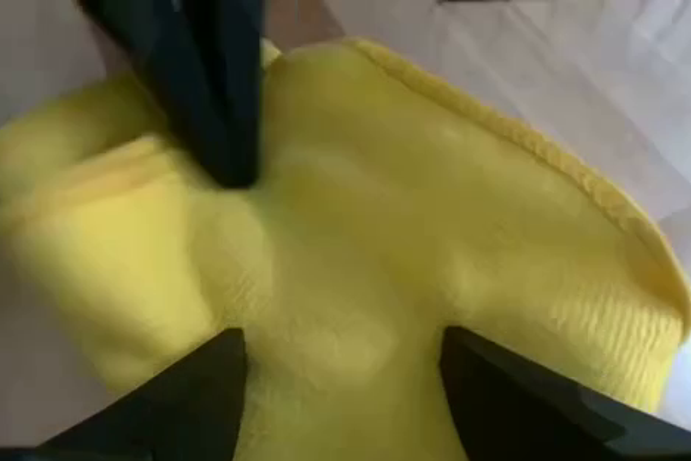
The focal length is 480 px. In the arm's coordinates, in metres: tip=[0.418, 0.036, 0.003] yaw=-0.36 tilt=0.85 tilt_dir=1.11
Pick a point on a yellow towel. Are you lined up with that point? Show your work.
Yellow towel: pixel (383, 280)
Going straight down, the gripper lands at: (346, 347)
Error right in the picture ≈ 0.009 m
Error up in the picture ≈ 0.015 m
Picture right, in the arm's axes = (cos(yaw), sin(yaw)) = (cos(-0.36), sin(-0.36)) = (0.936, -0.352)
Picture up, in the arm's axes = (-sin(yaw), cos(yaw)) = (0.352, 0.936)
Move = error right × picture right + error up × picture up = 0.009 × (0.936, -0.352) + 0.015 × (0.352, 0.936) = (0.014, 0.011) m
New position = tip + move = (0.418, 0.036) + (0.014, 0.011) = (0.432, 0.047) m
Length of the move = √(0.014² + 0.011²) = 0.018 m
Lined up (within 0.02 m)? 0.018 < 0.02, so yes
